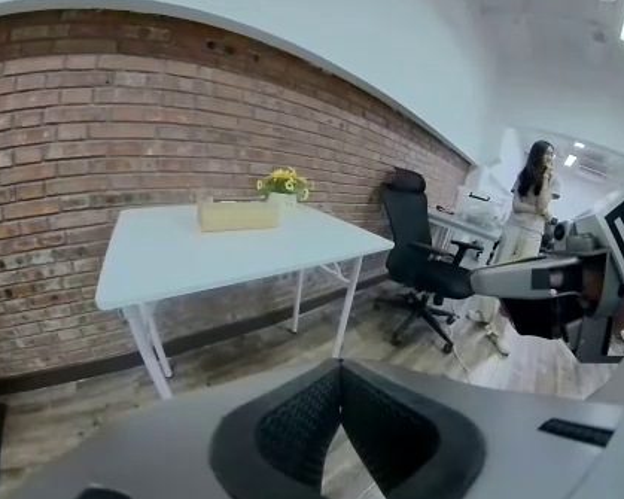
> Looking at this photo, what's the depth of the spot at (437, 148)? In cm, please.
Approx. 182.2 centimetres
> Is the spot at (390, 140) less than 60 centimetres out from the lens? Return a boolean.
False
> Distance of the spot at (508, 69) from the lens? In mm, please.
Approx. 1824 millimetres
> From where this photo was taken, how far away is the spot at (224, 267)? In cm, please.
Approx. 44.7 centimetres
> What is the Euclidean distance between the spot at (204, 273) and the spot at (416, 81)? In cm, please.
Approx. 158.8 centimetres
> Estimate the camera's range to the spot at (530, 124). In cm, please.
Approx. 188.1 centimetres
